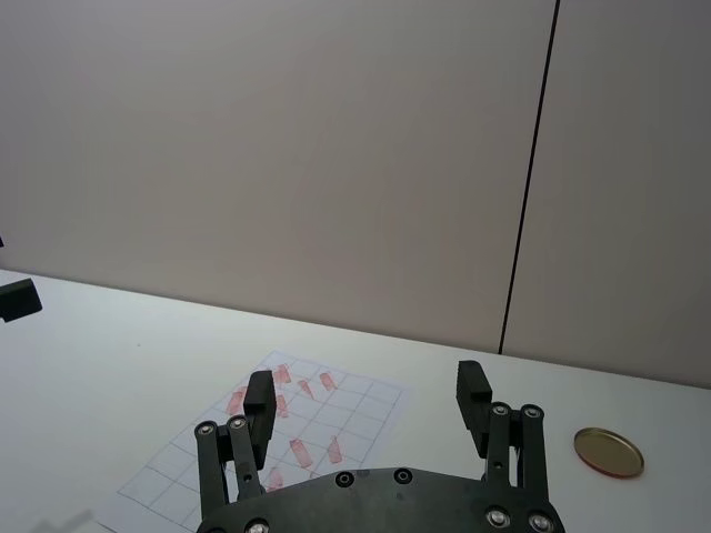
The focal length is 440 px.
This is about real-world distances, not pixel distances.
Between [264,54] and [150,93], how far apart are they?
0.197 metres

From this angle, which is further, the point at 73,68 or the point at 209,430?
the point at 73,68

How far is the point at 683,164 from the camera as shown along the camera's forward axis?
0.473 m

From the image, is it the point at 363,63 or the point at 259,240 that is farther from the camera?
the point at 259,240

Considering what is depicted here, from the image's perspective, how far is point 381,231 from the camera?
60.8 centimetres

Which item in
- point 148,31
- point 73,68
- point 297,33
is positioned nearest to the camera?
point 297,33

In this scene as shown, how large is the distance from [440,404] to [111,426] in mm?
375

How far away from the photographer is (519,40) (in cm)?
48.0

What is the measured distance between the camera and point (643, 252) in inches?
20.32

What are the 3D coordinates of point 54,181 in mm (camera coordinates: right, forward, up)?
(-519, 755, 149)

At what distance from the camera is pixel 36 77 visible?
2.263 feet

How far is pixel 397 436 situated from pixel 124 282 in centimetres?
58.0

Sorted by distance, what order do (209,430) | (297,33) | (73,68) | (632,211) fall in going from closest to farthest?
1. (209,430)
2. (632,211)
3. (297,33)
4. (73,68)

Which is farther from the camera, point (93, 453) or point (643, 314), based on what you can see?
point (643, 314)

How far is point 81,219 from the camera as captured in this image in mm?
768

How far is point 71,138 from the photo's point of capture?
2.335ft

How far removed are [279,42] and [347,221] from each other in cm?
24.7

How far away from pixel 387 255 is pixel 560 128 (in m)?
0.267

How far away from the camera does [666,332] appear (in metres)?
0.540

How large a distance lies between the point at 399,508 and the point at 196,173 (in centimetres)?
64.6

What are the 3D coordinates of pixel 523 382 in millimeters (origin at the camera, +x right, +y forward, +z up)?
(218, 556, -148)

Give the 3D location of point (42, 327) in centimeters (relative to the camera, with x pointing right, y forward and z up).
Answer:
(-47.4, 66.2, -9.2)

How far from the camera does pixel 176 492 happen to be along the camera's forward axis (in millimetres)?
408
